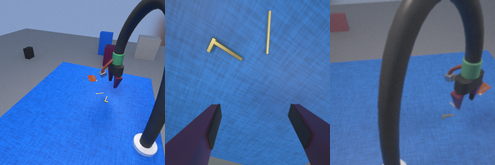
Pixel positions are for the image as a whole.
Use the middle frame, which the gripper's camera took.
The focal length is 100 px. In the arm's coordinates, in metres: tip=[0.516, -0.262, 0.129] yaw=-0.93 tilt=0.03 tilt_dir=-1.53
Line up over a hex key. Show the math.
Hex key: at (223, 47)
Going straight down, the gripper lands at: (249, 73)
Gap right in the image ~ -0.038 m
Gap up in the image ~ 0.042 m
Image right, in the arm's axes = (cos(yaw), sin(yaw)) = (cos(-0.93), sin(-0.93)) = (0.598, -0.802)
Image up, in the arm's axes = (-sin(yaw), cos(yaw)) = (0.802, 0.598)
Move = gap right * image right + gap up * image up = -0.038 * (0.598, -0.802) + 0.042 * (0.802, 0.598) = (0.011, 0.056) m
New position = tip + move = (0.516, -0.262) + (0.011, 0.056) = (0.527, -0.206) m
Length of the move = sqrt(0.011**2 + 0.056**2) = 0.057 m
Lined up to begin with (within 0.02 m)? 0.057 >= 0.02, so no
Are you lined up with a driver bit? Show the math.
Driver bit: at (268, 31)
Going straight down, the gripper lands at: (249, 73)
Gap right in the image ~ 0.024 m
Gap up in the image ~ 0.062 m
Image right, in the arm's axes = (cos(yaw), sin(yaw)) = (cos(-0.93), sin(-0.93)) = (0.598, -0.802)
Image up, in the arm's axes = (-sin(yaw), cos(yaw)) = (0.802, 0.598)
Move = gap right * image right + gap up * image up = 0.024 * (0.598, -0.802) + 0.062 * (0.802, 0.598) = (0.064, 0.018) m
New position = tip + move = (0.516, -0.262) + (0.064, 0.018) = (0.580, -0.244) m
Length of the move = sqrt(0.064**2 + 0.018**2) = 0.066 m
Lined up (within 0.02 m)? 0.066 >= 0.02, so no
